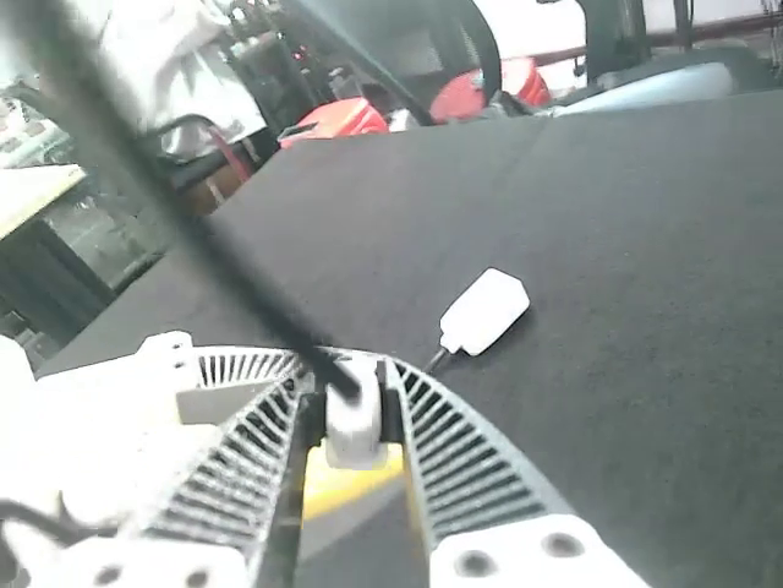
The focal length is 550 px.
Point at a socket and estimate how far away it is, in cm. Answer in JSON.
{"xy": [486, 310], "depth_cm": 31.7}
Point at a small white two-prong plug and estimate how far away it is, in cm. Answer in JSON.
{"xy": [354, 414], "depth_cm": 11.5}
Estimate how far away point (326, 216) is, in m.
0.52
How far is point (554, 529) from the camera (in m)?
0.08
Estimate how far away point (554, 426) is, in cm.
26.1
